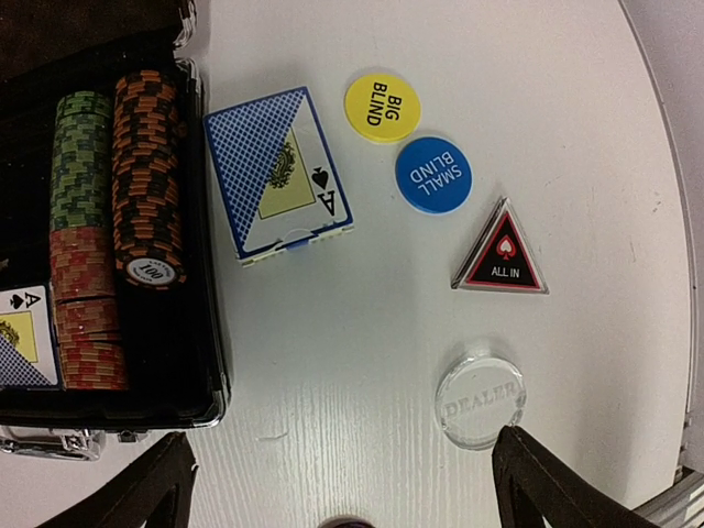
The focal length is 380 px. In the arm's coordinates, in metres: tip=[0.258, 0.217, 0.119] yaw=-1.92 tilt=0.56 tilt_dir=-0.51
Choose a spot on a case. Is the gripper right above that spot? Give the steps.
Case: at (211, 369)
Spot straight below the gripper: (321, 372)
Offset right in the picture ≈ -0.057 m
Offset up in the picture ≈ 0.009 m
Picture right, in the arm's axes = (cos(yaw), sin(yaw)) = (cos(-1.92), sin(-1.92)) = (-0.342, -0.940)
Picture up, in the arm's axes = (-sin(yaw), cos(yaw)) = (0.940, -0.342)
Move = offset right · picture right + offset up · picture up = -0.057 · (-0.342, -0.940) + 0.009 · (0.940, -0.342) = (0.028, 0.051) m
New position = tip + move = (0.258, 0.217) + (0.028, 0.051) = (0.286, 0.268) m
Length of the move = √(0.028² + 0.051²) = 0.058 m
Lined up (within 0.02 m)? 0.058 ≥ 0.02, so no
